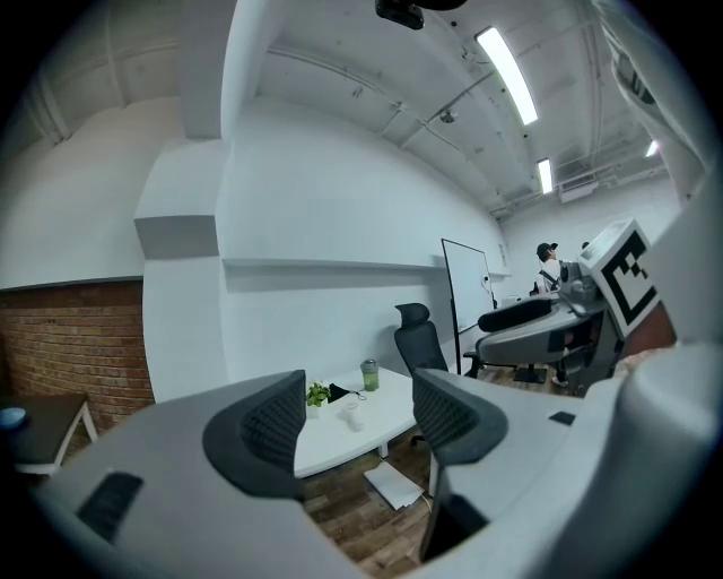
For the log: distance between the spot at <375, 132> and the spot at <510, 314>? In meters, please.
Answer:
2.294 meters
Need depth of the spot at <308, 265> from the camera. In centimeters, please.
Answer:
105.4 centimeters
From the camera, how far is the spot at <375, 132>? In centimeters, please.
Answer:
156.6 centimeters
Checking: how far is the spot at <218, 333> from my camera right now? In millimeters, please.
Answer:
622 millimeters
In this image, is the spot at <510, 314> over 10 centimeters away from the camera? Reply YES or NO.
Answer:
YES
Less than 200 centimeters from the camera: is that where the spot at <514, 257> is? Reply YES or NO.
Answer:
NO
